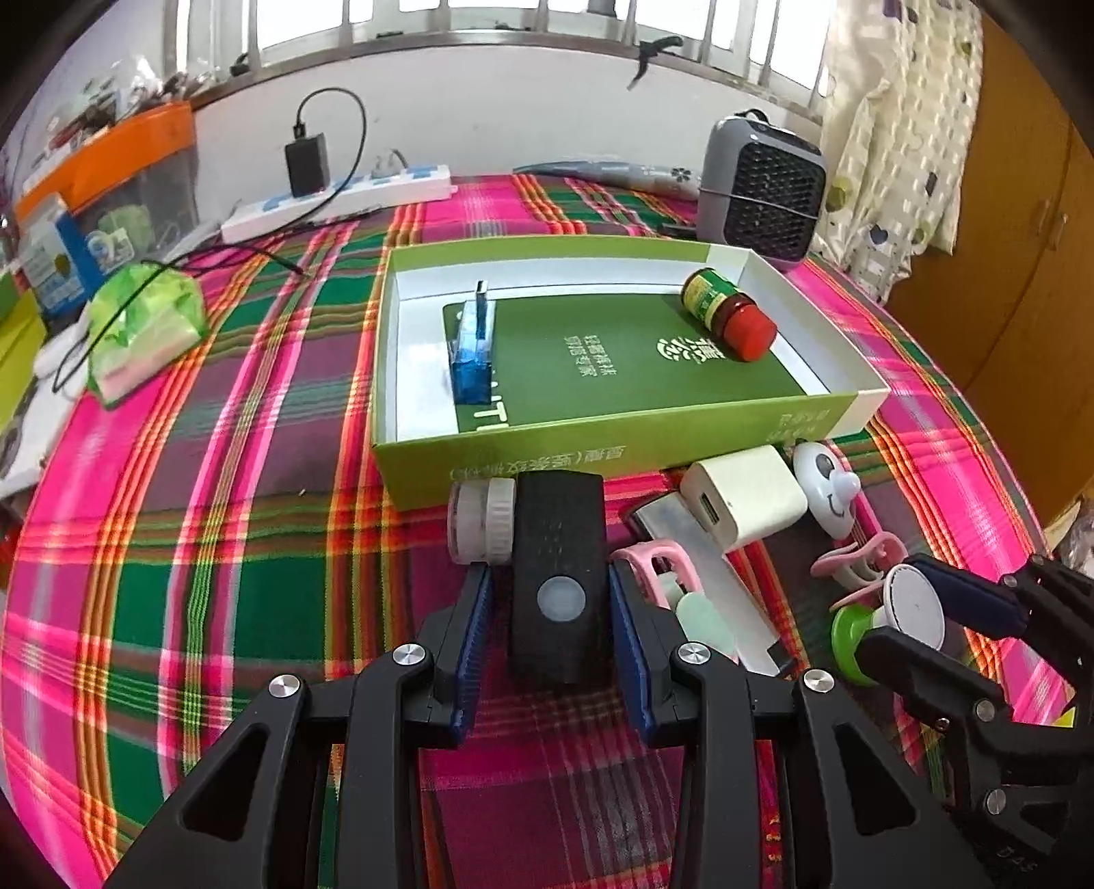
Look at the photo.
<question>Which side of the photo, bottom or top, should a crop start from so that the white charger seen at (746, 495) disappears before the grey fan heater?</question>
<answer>bottom</answer>
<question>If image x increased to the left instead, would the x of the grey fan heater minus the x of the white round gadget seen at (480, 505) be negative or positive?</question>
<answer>negative</answer>
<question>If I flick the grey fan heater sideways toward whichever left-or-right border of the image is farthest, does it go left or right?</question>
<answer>left</answer>
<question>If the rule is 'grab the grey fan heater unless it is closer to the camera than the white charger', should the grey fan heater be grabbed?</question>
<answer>yes</answer>
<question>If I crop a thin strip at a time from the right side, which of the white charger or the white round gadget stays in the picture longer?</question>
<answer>the white round gadget</answer>
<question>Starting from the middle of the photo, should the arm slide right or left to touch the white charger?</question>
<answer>right</answer>
